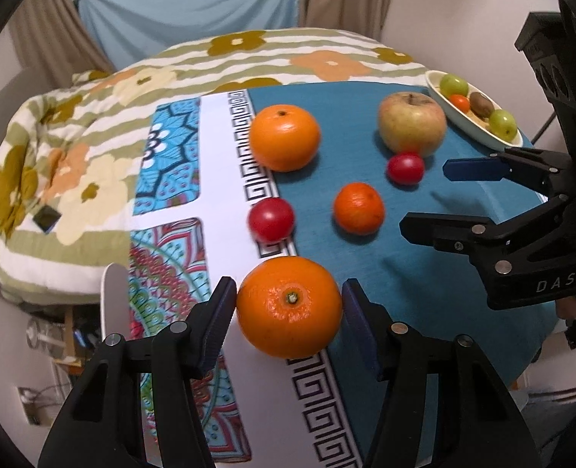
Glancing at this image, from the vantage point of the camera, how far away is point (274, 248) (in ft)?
0.549

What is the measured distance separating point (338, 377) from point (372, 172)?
172mm

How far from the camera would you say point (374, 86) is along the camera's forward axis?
291 millimetres

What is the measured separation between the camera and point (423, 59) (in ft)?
2.732

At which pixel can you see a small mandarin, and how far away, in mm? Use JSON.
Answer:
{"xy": [358, 207], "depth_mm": 149}

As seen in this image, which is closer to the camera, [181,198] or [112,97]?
[181,198]

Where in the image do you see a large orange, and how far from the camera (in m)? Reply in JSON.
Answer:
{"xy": [290, 306], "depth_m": 0.105}

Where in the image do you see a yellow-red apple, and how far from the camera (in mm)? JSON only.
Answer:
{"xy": [412, 123], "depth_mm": 165}

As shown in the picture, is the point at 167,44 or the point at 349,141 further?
the point at 167,44

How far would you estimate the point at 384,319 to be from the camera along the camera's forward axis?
0.272 ft

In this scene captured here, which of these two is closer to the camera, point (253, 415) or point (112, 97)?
point (253, 415)

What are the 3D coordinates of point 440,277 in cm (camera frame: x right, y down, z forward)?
(12.1, 3.6, 15.6)

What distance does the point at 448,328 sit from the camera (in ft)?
0.450

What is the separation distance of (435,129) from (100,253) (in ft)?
1.810

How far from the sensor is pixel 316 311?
10.5 cm

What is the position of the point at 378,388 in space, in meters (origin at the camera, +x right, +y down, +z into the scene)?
(0.059, 0.103, 0.122)

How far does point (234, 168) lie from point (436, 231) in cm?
16.8

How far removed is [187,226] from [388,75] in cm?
88.2

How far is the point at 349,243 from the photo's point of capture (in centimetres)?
17.0

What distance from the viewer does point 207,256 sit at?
0.163 metres
